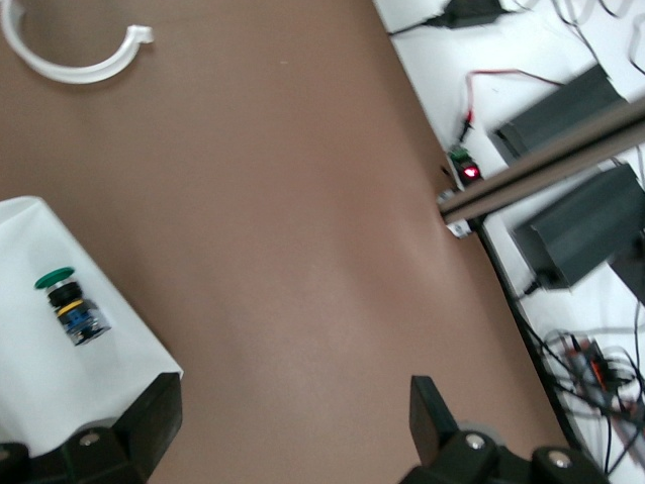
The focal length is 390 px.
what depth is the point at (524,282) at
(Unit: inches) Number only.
25.1
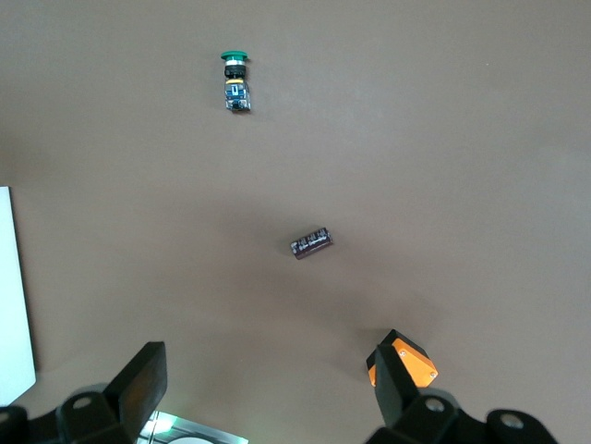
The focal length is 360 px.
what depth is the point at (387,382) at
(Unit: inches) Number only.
5.1
